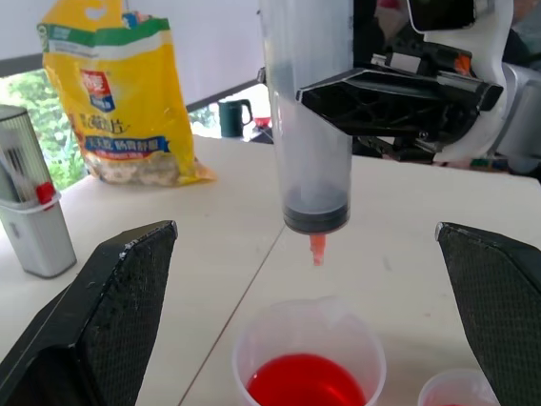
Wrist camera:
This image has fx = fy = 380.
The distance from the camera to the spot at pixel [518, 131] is 227 mm.
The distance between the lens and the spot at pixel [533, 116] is 223 mm.
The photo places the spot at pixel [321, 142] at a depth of 176 mm.
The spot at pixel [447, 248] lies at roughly 95 mm from the camera.
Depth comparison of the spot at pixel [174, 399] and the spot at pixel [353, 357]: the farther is the spot at pixel [174, 399].
